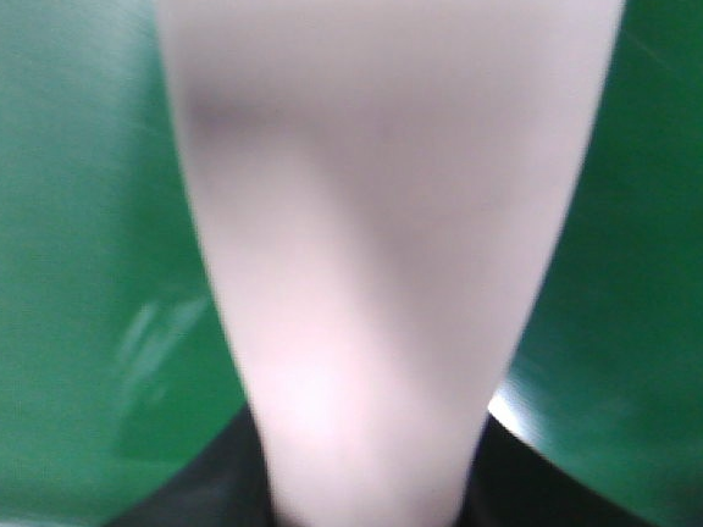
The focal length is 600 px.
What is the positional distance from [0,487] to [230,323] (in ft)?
0.676

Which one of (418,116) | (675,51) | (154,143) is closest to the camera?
(418,116)

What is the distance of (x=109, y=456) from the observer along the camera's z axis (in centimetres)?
22.8

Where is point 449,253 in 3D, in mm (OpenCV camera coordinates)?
(13, -1, 78)

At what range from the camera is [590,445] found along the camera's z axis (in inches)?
8.43

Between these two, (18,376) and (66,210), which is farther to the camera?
(18,376)

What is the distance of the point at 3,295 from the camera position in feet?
0.659

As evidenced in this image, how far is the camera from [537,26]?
0.254 feet

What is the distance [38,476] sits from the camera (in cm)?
23.4

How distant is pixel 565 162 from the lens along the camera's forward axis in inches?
6.45

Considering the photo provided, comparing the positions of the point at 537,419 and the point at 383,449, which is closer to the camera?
the point at 383,449

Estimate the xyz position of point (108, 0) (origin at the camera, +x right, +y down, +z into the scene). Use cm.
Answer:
(-6.2, -6.7, 15.3)

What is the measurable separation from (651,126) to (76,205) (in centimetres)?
16.7

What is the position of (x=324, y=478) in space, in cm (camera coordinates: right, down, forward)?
(-0.4, 2.8, 7.9)

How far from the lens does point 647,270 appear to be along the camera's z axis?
18.2cm

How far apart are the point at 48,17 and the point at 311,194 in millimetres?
125

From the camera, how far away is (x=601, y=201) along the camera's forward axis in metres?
0.172

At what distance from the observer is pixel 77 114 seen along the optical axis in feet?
0.571

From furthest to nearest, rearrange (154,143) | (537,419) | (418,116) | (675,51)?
(537,419), (154,143), (675,51), (418,116)

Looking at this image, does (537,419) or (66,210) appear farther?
(537,419)

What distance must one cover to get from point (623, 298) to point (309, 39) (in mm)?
151

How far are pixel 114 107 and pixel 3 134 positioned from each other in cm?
3.7

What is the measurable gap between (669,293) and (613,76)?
2.79 inches
